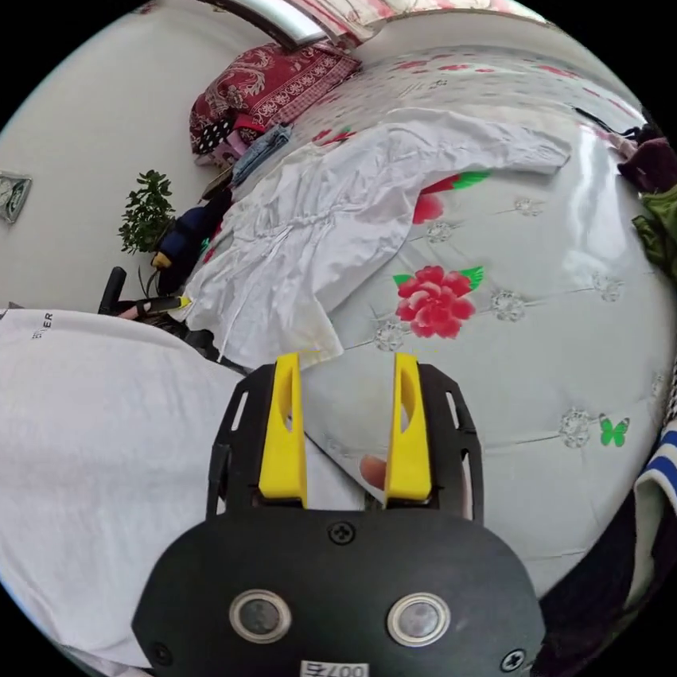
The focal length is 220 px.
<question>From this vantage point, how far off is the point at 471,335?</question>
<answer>The depth is 20.7cm.</answer>
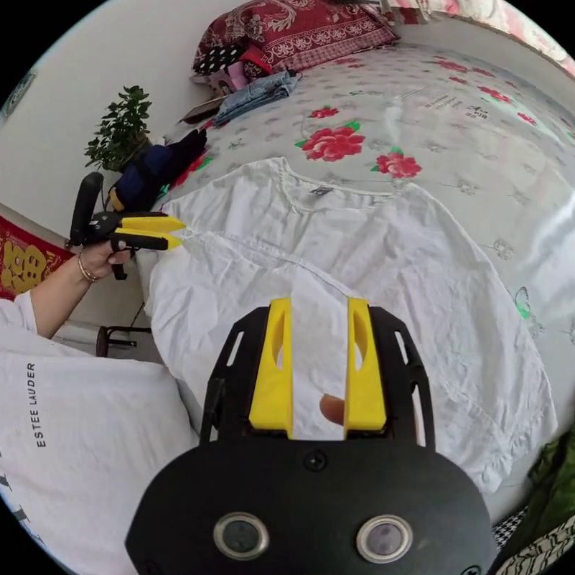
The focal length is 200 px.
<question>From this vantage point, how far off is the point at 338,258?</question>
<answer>The depth is 30.7cm.</answer>
